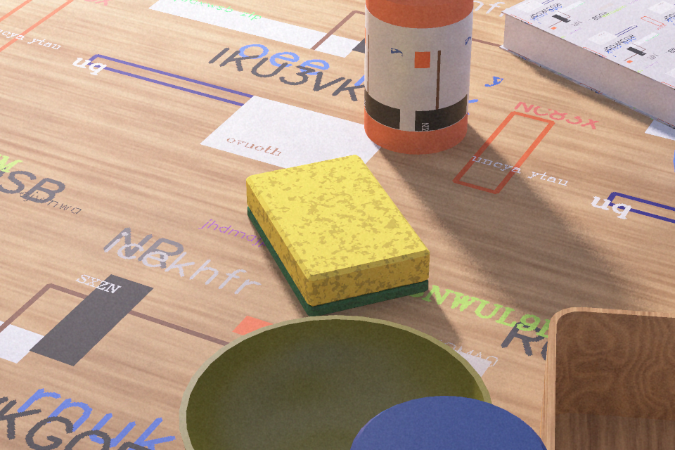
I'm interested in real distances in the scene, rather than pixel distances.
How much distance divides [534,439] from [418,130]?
39.5cm

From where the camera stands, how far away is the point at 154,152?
953 mm

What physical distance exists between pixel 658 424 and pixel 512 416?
7.85 inches

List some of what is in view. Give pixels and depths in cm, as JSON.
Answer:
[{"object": "sponge", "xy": [337, 235], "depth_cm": 84.1}]

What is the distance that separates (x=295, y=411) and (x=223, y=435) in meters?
0.040

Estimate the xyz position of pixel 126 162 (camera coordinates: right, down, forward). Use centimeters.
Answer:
(-11.8, -3.5, 94.3)

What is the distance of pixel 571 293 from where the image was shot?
0.843m

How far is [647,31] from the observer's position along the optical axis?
1.018 m

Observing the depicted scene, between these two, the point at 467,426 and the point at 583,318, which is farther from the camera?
the point at 583,318

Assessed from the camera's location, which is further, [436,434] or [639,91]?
[639,91]

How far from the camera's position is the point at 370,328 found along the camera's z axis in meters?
0.761

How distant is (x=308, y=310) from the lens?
32.45 inches

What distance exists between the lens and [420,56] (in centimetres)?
91.5

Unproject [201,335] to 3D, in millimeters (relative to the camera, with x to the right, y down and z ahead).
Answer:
(-66, 53, 815)

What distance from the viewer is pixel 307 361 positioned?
2.508 ft

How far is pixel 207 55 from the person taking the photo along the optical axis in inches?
41.18

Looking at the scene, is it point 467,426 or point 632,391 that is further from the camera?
point 632,391
